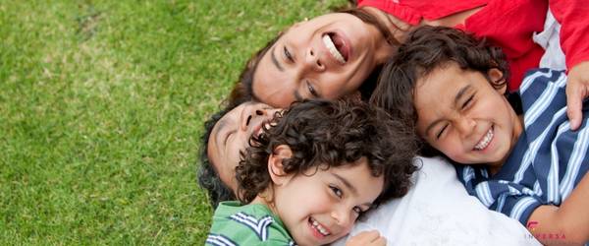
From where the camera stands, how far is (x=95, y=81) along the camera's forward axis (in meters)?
3.96

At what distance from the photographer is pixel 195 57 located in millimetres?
3957

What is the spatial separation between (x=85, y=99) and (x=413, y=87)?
1817 millimetres

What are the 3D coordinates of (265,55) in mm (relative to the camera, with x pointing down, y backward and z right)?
(-277, -3203, -119)

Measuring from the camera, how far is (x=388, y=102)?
9.33 feet

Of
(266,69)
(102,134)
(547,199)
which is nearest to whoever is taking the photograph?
(547,199)

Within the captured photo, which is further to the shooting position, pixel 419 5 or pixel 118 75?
pixel 118 75

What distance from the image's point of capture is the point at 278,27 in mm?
4016

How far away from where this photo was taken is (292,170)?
2533 mm

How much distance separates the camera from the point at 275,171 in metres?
2.58

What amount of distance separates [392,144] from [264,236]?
1.71 ft

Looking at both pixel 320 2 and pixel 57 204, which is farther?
pixel 320 2

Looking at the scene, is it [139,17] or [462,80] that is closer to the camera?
[462,80]

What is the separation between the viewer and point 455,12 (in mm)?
3273

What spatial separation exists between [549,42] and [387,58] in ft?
2.19

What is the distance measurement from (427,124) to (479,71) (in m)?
0.30

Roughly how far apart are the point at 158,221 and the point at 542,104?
1641mm

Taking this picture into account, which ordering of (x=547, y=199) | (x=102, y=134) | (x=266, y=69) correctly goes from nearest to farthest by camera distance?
(x=547, y=199)
(x=266, y=69)
(x=102, y=134)

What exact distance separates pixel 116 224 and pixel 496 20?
1.81 metres

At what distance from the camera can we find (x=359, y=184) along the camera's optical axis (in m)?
2.48

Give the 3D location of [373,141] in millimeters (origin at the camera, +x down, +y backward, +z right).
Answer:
(60, -2564, 261)

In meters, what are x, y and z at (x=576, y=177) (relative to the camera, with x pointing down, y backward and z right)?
(0.18, -2.56, 0.93)

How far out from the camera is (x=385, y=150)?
2547mm
